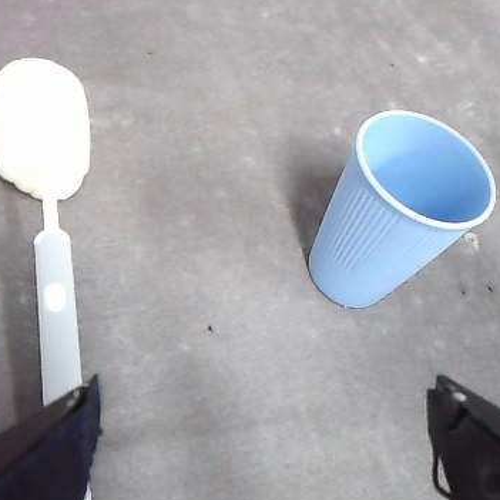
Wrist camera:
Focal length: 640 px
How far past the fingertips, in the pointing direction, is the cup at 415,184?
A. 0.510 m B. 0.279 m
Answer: B.
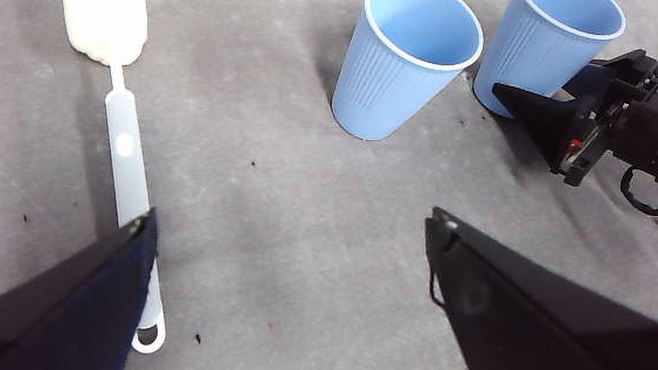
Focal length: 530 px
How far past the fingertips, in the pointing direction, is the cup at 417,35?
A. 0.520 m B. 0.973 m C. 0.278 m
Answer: C.
